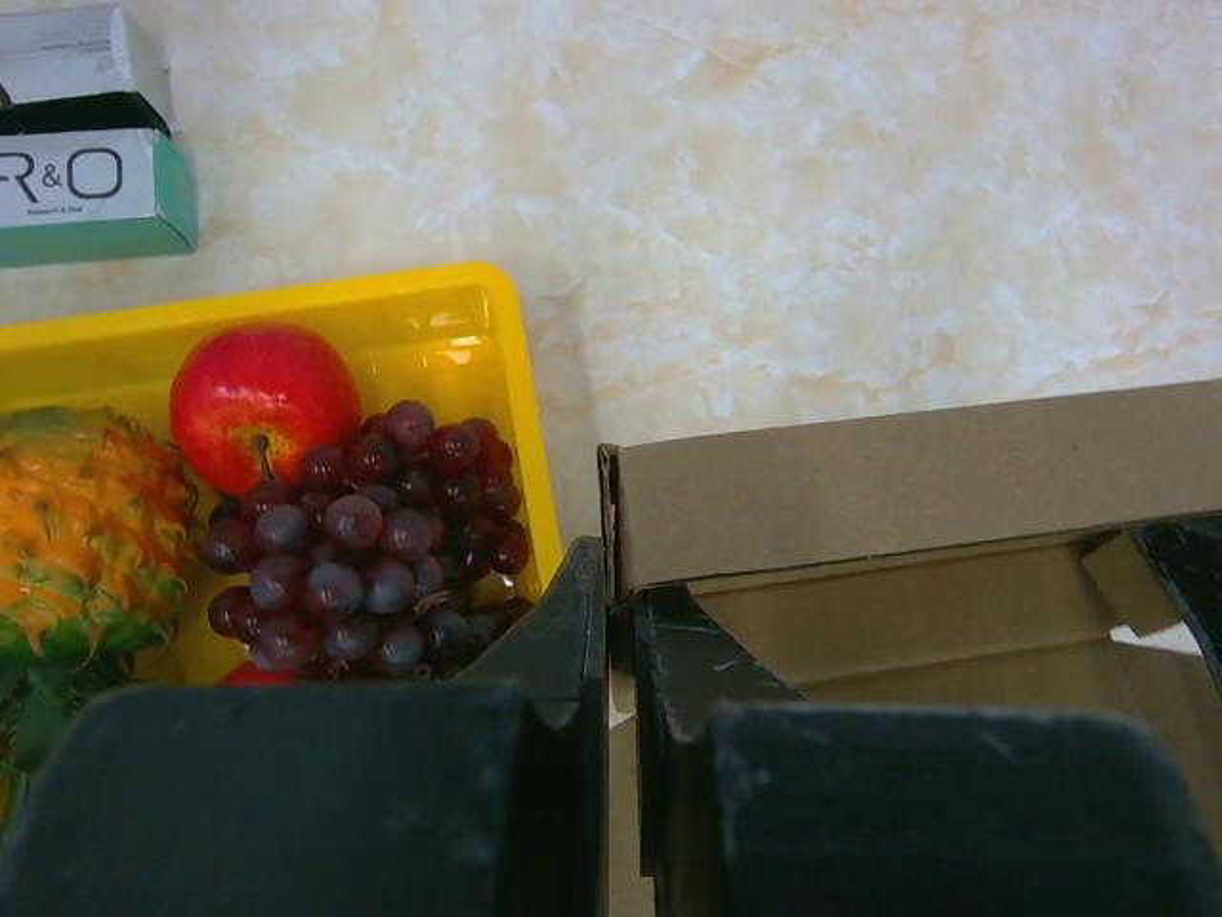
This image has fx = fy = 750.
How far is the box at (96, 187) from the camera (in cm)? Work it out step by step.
Real size ≈ 6.0 cm
Opposite edges: (93, 133), (100, 259)
Apparent size = sqrt((100 - 93)^2 + (259 - 133)^2) = 126 px
Depth = focal length * real size / apparent size = 750 * 6.0 / 126 = 35.7 cm
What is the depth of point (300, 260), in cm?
39.3
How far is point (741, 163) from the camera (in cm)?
42.8
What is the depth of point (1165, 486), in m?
0.109
